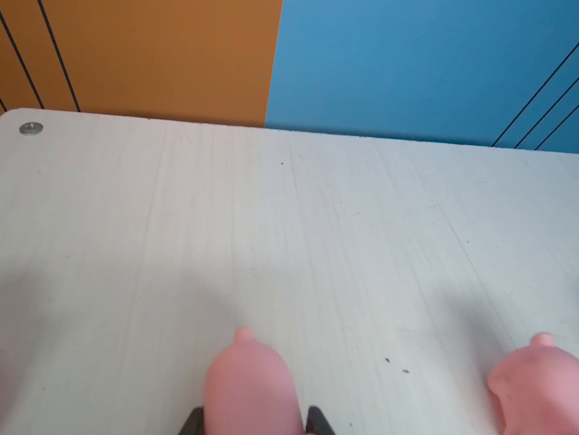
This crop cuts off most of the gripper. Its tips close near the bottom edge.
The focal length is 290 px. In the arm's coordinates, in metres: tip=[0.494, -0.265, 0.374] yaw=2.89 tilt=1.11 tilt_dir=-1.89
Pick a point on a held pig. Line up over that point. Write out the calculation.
Held pig: at (249, 389)
Going straight down, the gripper lands at: (254, 425)
Offset right in the image ≈ -0.004 m
Offset up in the image ≈ 0.007 m
Image right, in the arm's axes = (cos(yaw), sin(yaw)) = (cos(2.89), sin(2.89)) = (-0.969, 0.249)
Image up, in the arm's axes = (-sin(yaw), cos(yaw)) = (-0.249, -0.969)
Move = offset right · image right + offset up · image up = -0.004 · (-0.969, 0.249) + 0.007 · (-0.249, -0.969) = (0.002, -0.008) m
Goal = tip + move = (0.494, -0.265) + (0.002, -0.008) = (0.496, -0.273) m
Length of the move = √(0.002² + (-0.008)²) = 0.008 m
Lined up before moving (within 0.02 m)? 0.008 < 0.02, so yes
